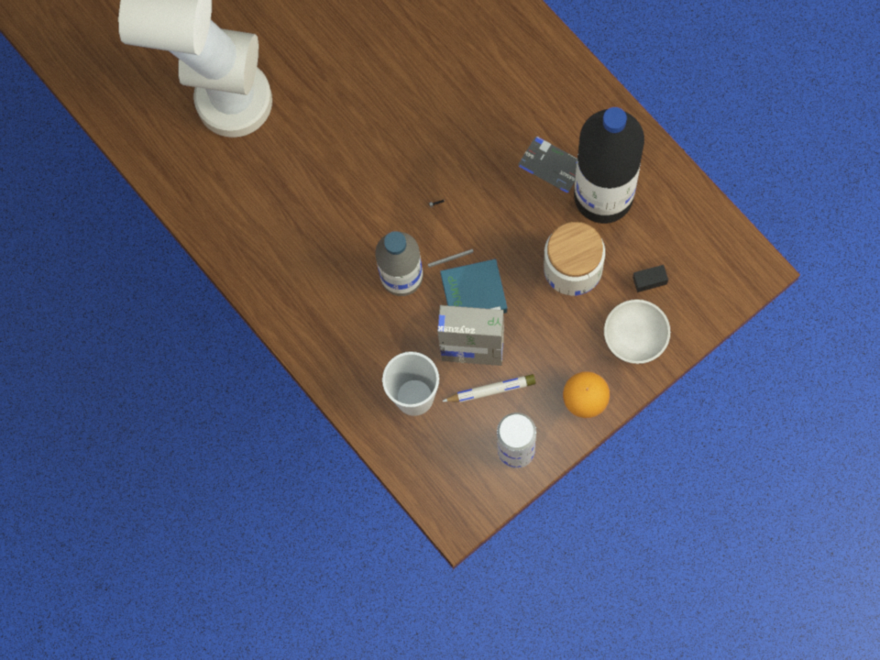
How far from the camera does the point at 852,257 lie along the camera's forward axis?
3552 millimetres

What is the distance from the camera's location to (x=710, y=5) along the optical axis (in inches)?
145.42

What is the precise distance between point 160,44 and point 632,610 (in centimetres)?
151.5

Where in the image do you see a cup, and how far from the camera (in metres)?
(412, 382), 2.736 metres

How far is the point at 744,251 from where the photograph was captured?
2774 mm

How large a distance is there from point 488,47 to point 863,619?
1.26m

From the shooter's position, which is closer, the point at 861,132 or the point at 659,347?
the point at 659,347

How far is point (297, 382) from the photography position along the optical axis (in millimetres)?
2748

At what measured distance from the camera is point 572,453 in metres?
2.71

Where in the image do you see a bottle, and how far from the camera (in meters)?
[399,263], 2.650 meters

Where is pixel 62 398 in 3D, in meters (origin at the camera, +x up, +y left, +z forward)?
(-0.127, 0.700, 3.536)

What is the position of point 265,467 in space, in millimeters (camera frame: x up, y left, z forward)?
(-251, 320, 3488)

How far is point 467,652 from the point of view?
338.8 centimetres

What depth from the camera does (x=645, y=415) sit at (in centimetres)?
348.8

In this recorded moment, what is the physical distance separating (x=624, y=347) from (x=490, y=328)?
0.826 ft

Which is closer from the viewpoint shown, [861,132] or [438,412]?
[438,412]

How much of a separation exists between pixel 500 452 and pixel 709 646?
3.015 feet

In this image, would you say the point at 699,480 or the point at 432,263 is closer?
the point at 432,263

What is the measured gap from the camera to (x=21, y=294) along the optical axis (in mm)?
3591
